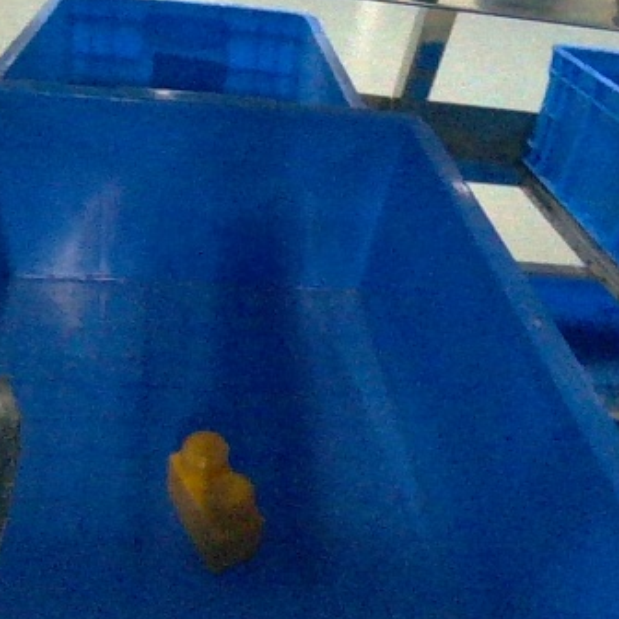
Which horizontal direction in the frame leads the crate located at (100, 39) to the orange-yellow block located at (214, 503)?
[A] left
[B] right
[B] right
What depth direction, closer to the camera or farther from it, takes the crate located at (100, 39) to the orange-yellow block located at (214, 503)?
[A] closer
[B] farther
[A] closer
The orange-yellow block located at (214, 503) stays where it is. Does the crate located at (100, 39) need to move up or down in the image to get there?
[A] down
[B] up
[A] down
